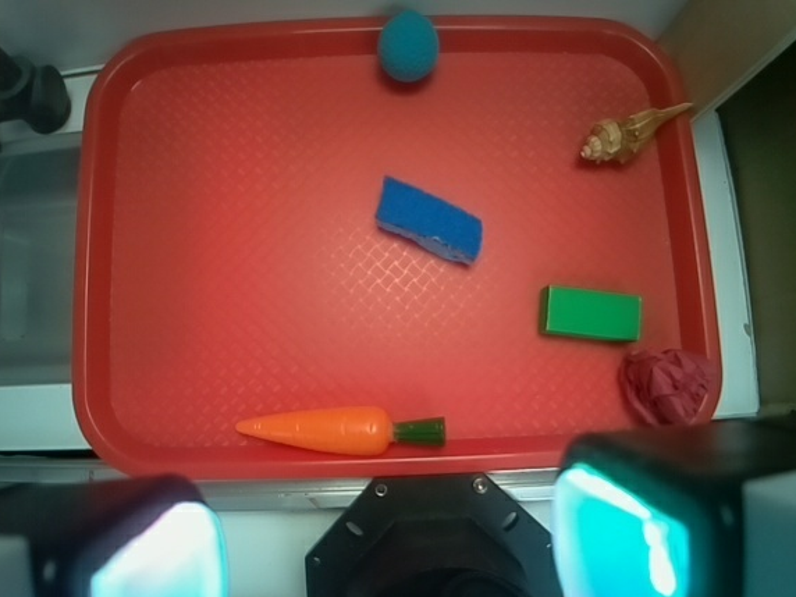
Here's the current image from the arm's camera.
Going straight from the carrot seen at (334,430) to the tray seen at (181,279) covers 13.4 cm.
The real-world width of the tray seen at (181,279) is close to 24.7 cm.
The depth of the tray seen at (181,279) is 28.0 cm.
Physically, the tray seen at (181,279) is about 38.8 cm in length.
